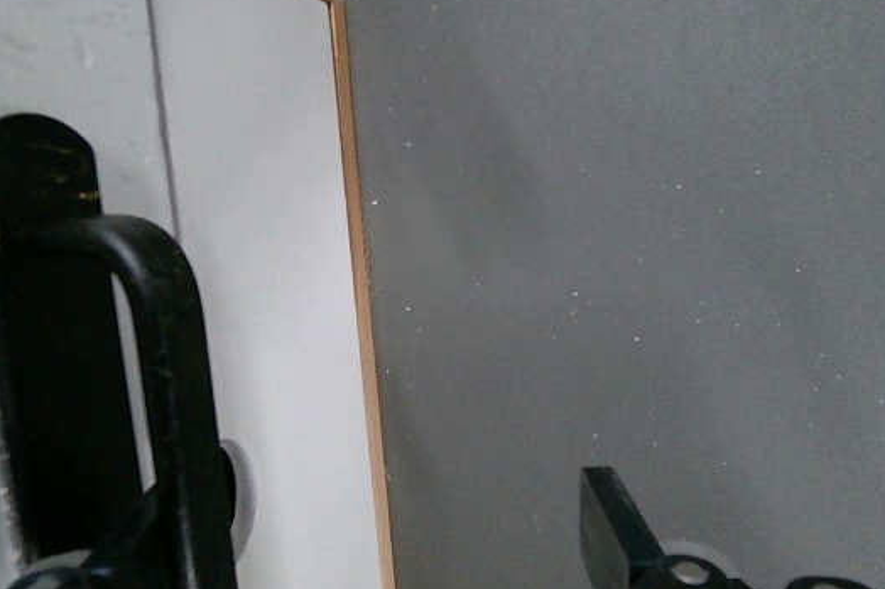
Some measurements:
You're trying to reach the black handle near column 161, row 412. Move left or right?
Answer:
Left
